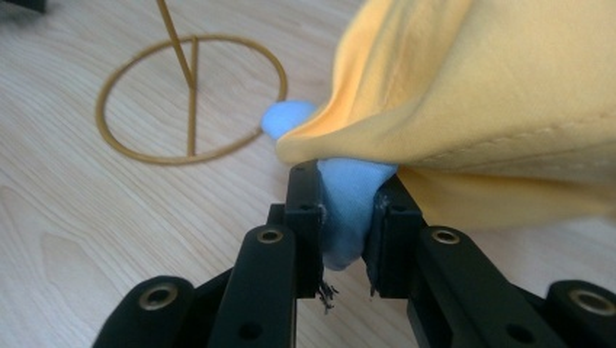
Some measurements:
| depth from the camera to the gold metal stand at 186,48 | 30.8 centimeters |
